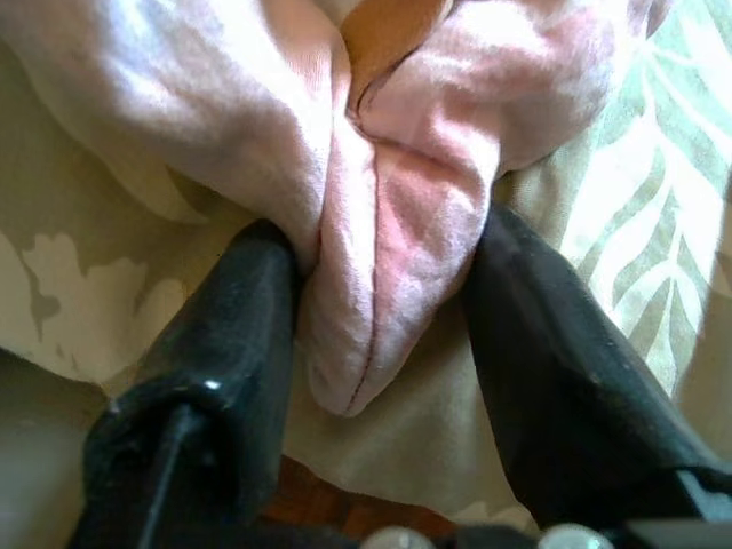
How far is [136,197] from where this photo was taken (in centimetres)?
8.6

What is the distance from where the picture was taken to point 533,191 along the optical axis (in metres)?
0.092

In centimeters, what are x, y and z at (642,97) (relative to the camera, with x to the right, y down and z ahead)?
(6.8, -4.1, 10.9)

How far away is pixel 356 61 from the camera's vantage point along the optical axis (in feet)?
0.252

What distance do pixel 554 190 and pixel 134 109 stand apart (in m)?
0.079

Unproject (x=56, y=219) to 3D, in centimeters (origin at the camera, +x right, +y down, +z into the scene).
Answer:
(-6.2, -1.0, 9.4)

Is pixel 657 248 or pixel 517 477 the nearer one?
pixel 517 477

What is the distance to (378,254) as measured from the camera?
7.7 centimetres

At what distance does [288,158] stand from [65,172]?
47 mm

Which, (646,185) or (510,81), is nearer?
(510,81)

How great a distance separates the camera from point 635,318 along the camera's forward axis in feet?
0.364

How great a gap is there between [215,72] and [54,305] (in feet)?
0.255

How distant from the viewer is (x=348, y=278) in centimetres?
7.6

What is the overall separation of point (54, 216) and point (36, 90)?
2.9cm

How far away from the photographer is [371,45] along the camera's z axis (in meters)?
0.075

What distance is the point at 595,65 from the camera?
7.6 cm

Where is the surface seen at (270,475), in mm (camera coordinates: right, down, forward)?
(-14, 31, 68)

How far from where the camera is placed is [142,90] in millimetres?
61

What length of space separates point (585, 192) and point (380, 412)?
0.066 m

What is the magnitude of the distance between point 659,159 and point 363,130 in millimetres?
80

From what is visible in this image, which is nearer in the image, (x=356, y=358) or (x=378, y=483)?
(x=356, y=358)
